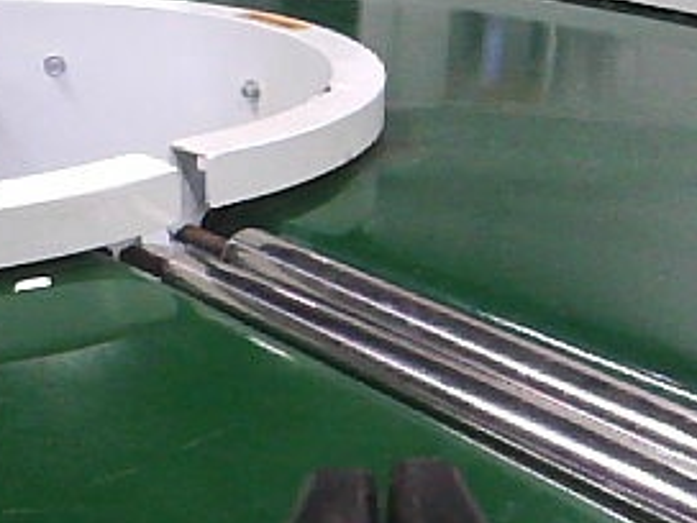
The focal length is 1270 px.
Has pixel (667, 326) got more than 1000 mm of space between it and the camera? Nope.
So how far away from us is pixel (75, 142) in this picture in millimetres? 1153 mm.
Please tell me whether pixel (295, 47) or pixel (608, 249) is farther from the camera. Pixel (295, 47).
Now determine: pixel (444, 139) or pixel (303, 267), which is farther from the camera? Pixel (444, 139).
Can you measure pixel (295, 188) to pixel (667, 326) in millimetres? 278 mm.
